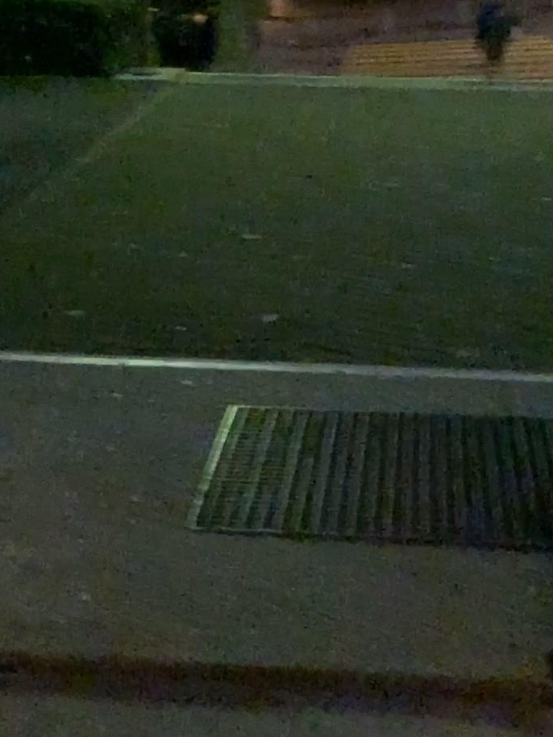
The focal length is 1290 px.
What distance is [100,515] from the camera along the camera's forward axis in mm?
2866

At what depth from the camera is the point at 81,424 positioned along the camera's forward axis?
132 inches

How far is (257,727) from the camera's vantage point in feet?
7.09

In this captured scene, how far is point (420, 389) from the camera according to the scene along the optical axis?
11.8 ft

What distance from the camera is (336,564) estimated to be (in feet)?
8.71

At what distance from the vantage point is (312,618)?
2.45m

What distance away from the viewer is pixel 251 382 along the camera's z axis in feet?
12.1

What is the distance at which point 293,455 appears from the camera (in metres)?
3.17
